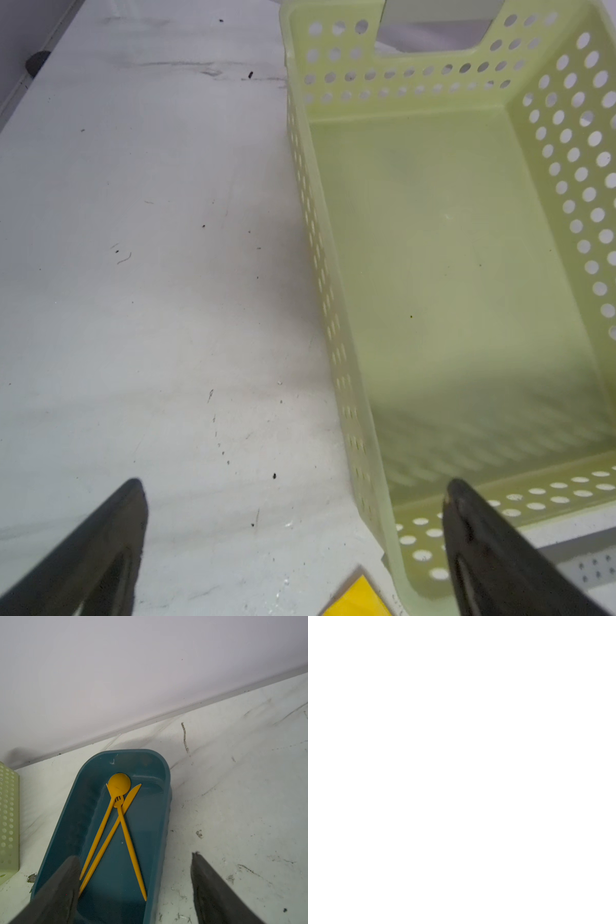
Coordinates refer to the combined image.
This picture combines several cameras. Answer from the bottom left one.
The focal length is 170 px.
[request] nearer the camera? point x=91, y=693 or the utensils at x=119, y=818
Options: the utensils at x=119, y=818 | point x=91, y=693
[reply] the utensils at x=119, y=818
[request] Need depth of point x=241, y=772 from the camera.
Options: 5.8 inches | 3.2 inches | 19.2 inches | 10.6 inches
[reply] 10.6 inches
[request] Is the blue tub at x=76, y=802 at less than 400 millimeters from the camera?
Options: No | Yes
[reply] Yes
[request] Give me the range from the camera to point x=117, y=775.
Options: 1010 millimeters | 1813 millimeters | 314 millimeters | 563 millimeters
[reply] 314 millimeters
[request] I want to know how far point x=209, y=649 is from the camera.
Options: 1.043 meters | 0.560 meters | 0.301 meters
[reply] 0.301 meters
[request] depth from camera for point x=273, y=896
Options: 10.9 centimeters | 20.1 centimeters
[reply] 20.1 centimeters
